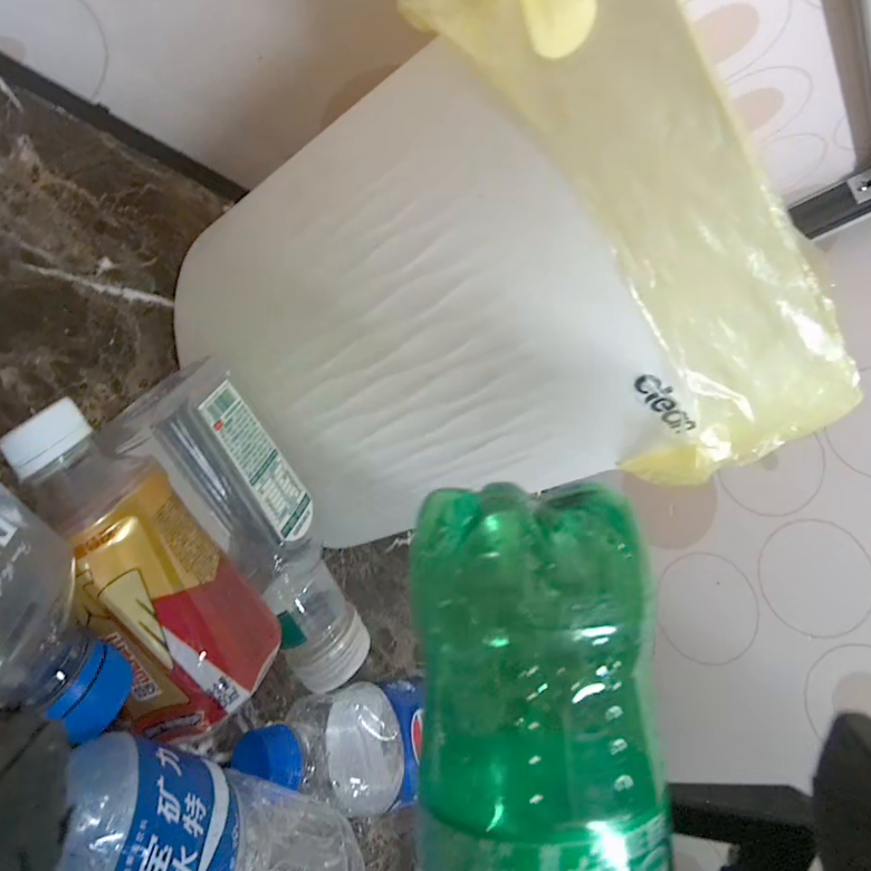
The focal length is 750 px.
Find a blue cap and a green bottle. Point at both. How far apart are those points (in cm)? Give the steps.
Blue cap: pixel (270, 756), depth ≈ 32.6 cm
Green bottle: pixel (546, 788), depth ≈ 16.4 cm
Gap across the image ≈ 12.5 cm
Depth gap = 32.6 - 16.4 = 16.2 cm
Distance = √(gap across the image² + depth gap²) = √(12.5² + 16.2²) = 20.5 cm
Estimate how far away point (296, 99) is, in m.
0.52
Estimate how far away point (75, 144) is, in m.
0.41
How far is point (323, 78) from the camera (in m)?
0.51
